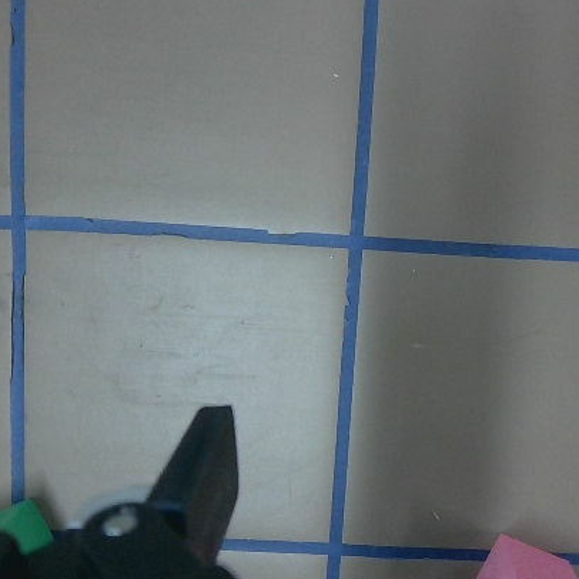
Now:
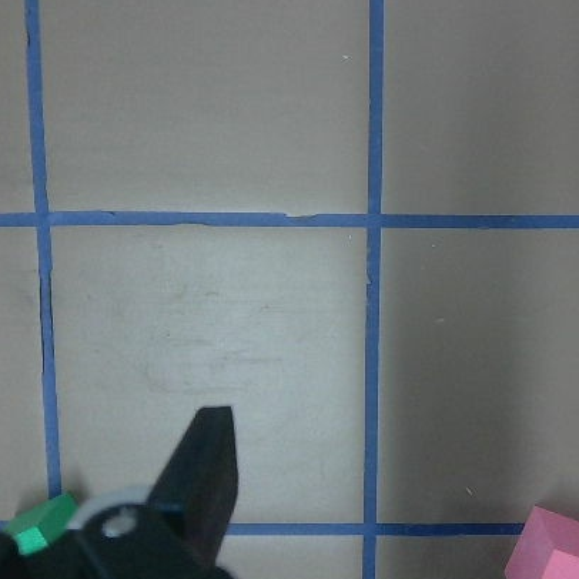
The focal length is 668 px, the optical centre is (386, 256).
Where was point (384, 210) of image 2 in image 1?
[366, 232]
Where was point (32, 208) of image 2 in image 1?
[8, 211]
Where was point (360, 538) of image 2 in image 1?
[324, 557]
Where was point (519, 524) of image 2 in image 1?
[484, 550]
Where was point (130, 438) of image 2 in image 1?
[97, 447]
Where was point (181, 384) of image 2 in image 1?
[152, 396]
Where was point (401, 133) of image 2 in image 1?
[388, 156]
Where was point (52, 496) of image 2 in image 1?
[14, 502]
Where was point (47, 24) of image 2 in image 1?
[32, 25]
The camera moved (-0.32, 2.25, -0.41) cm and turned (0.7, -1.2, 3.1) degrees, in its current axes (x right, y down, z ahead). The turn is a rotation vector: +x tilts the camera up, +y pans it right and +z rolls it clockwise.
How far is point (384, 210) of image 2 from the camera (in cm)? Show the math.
Same point in image 1: (366, 232)
Lens distortion: small
Corrected for the turn = (366, 232) rotated by (-0.7, 1.2, -3.1) degrees = (379, 241)
Parallax in y = 241 − 210 = 31 px
Pixels from centre = 241 − 256 = -15 px
Depth = (focal length × move down − pixels from centre × move ahead) ÷ parallax = (668 × 2.25 − (-15) × (-0.41)) ÷ 31 = (1503 − 6.15) ÷ 31 = 1496.85 ÷ 31 = 48.3 cm
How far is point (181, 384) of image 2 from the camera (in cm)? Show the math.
Same point in image 1: (152, 396)
Lens distortion: small
Corrected for the turn = (152, 396) rotated by (-0.7, 1.2, -3.1) degrees = (175, 416)
Parallax in y = 416 − 384 = 32 px
Pixels from centre = 416 − 256 = 160 px
Depth = (focal length × move down − pixels from centre × move ahead) ÷ parallax = (668 × 2.25 − 160 × (-0.41)) ÷ 32 = (1503 − (-65.6)) ÷ 32 = 1568.6 ÷ 32 = 49.0 cm
